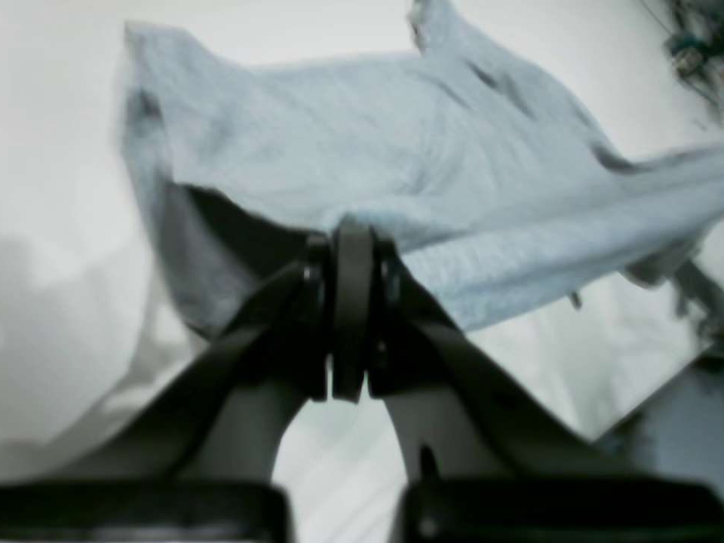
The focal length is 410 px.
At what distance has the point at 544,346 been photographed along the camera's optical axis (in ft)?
1.634

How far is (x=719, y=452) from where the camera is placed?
1061mm

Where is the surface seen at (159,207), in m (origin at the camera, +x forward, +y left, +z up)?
(0.293, 0.148, 0.047)

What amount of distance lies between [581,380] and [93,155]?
0.560 m

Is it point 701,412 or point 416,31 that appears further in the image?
point 701,412

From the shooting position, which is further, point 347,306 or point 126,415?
point 126,415

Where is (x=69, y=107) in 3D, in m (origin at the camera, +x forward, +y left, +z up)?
(0.288, 0.214, 0.120)

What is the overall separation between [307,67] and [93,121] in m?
0.202

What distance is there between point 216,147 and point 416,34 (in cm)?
30.4

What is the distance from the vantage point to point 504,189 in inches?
19.42

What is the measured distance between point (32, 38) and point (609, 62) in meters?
0.820

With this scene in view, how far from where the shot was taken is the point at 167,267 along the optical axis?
0.291 meters

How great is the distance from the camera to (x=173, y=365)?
287 millimetres

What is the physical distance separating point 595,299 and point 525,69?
1.060 ft

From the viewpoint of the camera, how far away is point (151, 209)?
293 millimetres

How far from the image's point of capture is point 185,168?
0.304m

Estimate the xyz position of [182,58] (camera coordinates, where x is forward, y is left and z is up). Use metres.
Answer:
(0.323, 0.145, 0.171)

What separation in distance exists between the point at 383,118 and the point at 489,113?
16.3 centimetres

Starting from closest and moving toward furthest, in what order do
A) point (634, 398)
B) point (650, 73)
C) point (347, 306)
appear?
1. point (347, 306)
2. point (634, 398)
3. point (650, 73)

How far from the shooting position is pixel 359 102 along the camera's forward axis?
0.422 metres

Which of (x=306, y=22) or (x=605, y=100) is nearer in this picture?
(x=306, y=22)

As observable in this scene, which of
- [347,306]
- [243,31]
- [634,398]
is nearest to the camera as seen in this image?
[347,306]

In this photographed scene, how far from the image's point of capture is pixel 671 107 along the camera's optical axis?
0.789 metres
